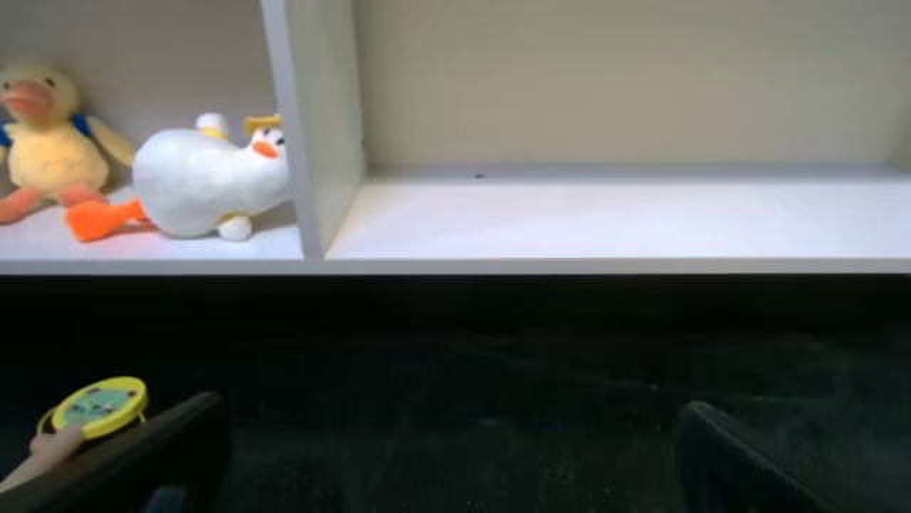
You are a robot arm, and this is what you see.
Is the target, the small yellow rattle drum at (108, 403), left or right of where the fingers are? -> Left
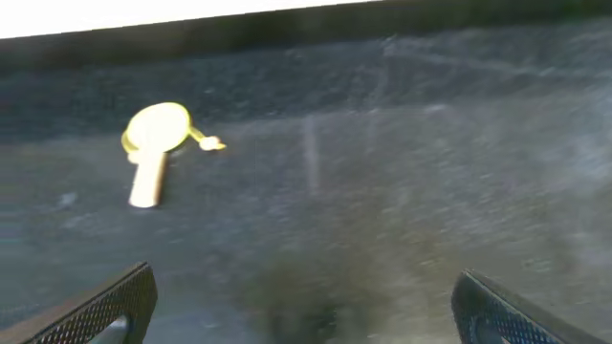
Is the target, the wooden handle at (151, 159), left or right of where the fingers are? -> Left
